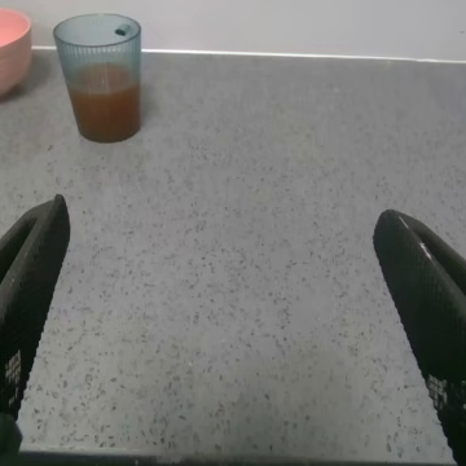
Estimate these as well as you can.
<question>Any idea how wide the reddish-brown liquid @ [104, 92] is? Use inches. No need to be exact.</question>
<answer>approximately 3 in</answer>
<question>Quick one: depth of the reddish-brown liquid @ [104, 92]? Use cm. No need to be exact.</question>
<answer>approximately 41 cm</answer>
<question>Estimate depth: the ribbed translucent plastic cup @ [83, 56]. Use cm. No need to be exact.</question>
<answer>approximately 39 cm</answer>
